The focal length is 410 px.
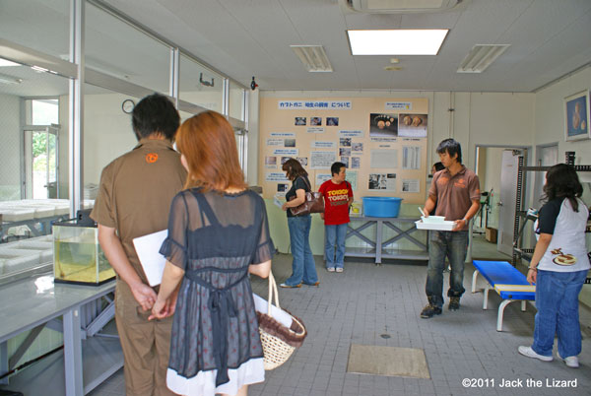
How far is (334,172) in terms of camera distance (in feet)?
17.6

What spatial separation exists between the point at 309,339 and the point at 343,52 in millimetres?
2993

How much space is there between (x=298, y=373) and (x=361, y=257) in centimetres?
359

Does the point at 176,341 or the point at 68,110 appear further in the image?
the point at 68,110

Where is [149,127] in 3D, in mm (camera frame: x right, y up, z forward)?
(-595, 287, 1665)

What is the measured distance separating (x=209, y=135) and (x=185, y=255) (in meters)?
0.41

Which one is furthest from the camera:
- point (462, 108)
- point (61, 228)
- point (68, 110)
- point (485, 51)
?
point (462, 108)

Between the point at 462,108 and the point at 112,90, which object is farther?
the point at 462,108

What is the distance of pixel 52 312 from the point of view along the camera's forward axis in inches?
78.3

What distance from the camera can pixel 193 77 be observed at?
5.06 m

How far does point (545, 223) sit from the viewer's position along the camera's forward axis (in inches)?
107

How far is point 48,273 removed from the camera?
2.73 metres

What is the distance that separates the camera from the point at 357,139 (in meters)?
6.46

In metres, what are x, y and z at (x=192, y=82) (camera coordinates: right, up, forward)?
(-1.28, 1.44, 5.08)

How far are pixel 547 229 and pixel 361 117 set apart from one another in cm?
406

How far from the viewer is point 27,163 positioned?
2957 mm

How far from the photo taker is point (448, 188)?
3750 millimetres

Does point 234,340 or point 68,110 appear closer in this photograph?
point 234,340

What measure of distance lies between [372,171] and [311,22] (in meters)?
3.28

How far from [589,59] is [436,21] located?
2.19 meters

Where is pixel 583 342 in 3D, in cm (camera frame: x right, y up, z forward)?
(229, -115, 326)

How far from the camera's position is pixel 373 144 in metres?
6.43

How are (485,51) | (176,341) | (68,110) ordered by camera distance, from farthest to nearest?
1. (485,51)
2. (68,110)
3. (176,341)
